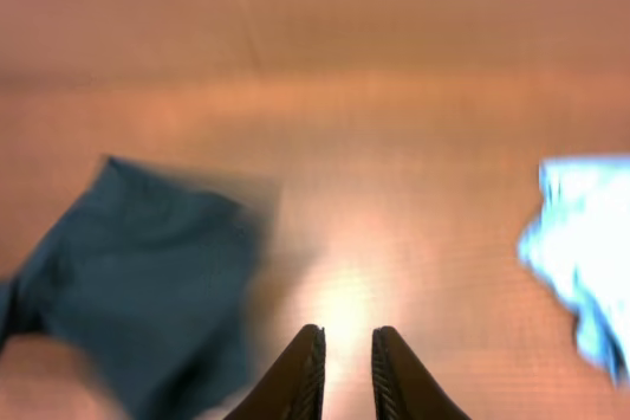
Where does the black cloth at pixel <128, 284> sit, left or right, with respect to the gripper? Left
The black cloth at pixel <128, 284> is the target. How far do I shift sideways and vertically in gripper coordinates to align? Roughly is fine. Left by 24 centimeters and down by 18 centimeters
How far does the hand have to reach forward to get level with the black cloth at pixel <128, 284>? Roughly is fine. 27 centimeters
